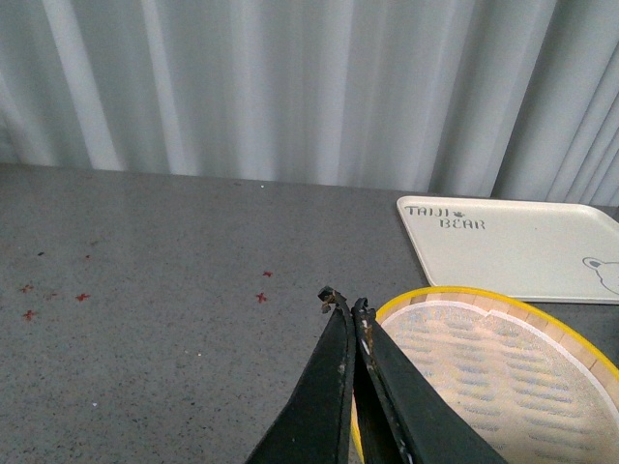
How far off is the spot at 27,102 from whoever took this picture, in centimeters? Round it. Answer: 70 centimeters
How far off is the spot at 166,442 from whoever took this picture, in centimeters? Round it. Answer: 31 centimeters
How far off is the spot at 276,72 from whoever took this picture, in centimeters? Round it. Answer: 65 centimeters
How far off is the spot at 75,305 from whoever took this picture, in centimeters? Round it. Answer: 43 centimeters
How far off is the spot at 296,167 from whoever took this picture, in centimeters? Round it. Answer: 75 centimeters
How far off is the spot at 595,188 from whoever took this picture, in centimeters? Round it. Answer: 73 centimeters
